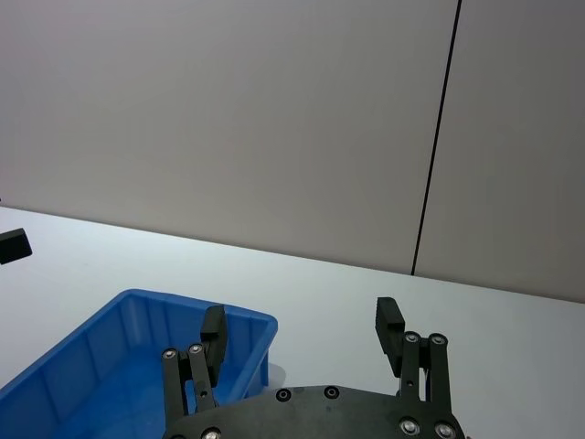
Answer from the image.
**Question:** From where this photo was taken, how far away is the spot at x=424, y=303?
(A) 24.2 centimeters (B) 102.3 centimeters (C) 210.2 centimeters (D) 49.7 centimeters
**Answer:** (D)

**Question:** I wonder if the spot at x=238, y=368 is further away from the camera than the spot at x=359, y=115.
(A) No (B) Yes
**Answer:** (A)

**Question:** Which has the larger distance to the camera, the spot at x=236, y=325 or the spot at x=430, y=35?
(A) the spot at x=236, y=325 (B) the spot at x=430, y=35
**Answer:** (B)

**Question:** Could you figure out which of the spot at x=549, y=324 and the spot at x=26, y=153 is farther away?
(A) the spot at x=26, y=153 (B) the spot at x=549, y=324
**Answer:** (A)

